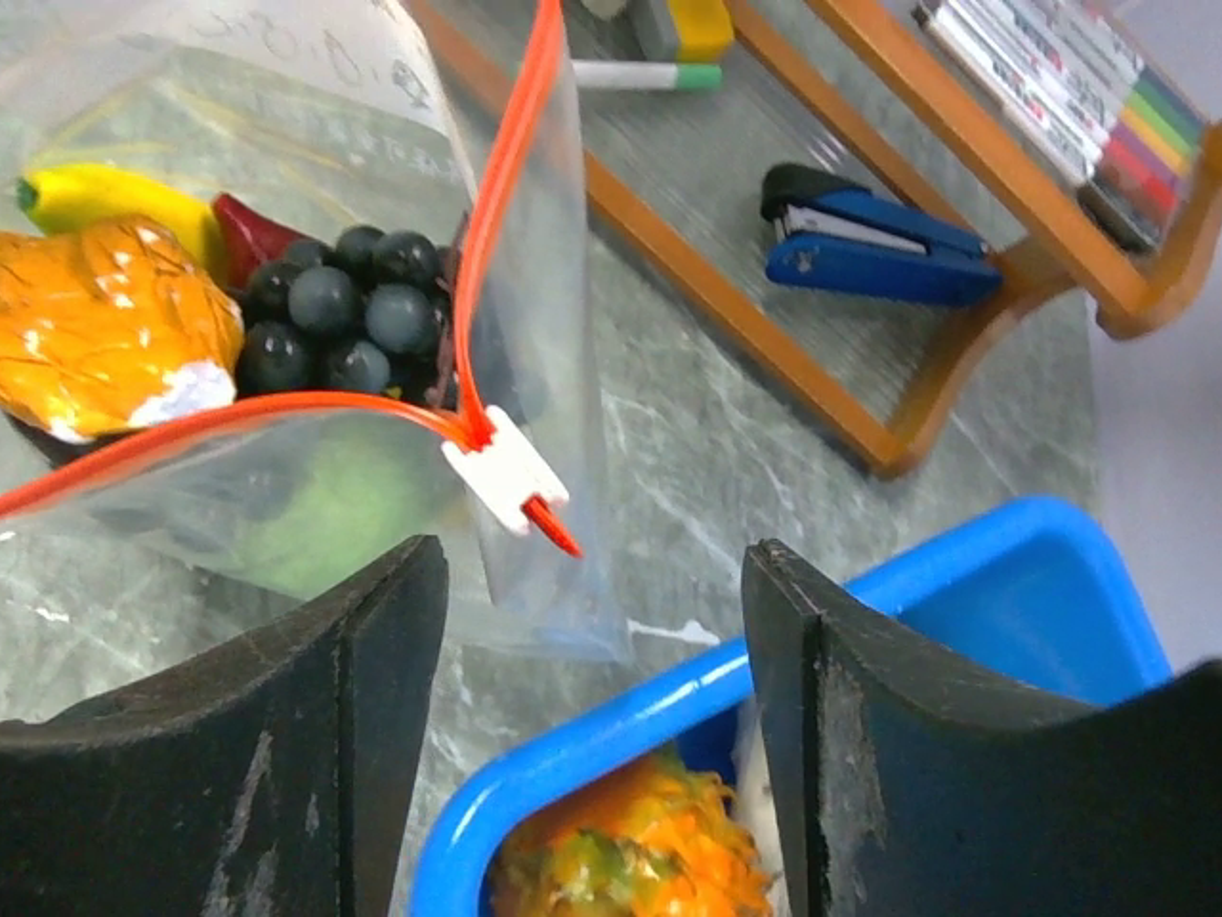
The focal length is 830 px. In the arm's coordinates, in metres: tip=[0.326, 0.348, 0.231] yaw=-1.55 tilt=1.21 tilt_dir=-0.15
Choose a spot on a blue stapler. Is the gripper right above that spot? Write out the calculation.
Blue stapler: pixel (863, 247)
Where the gripper would land: (388, 645)
Error right in the image ≈ 0.219 m
Error up in the image ≈ 0.209 m
Image right, in the arm's axes = (cos(yaw), sin(yaw)) = (cos(-1.55), sin(-1.55)) = (0.021, -1.000)
Image up, in the arm's axes = (-sin(yaw), cos(yaw)) = (1.000, 0.021)
Move = error right * image right + error up * image up = 0.219 * (0.021, -1.000) + 0.209 * (1.000, 0.021) = (0.214, -0.215) m
New position = tip + move = (0.326, 0.348) + (0.214, -0.215) = (0.540, 0.133) m
Distance to move = sqrt(0.214^2 + (-0.215)^2) = 0.303 m
Lined up (within 0.02 m)? 0.303 >= 0.02, so no
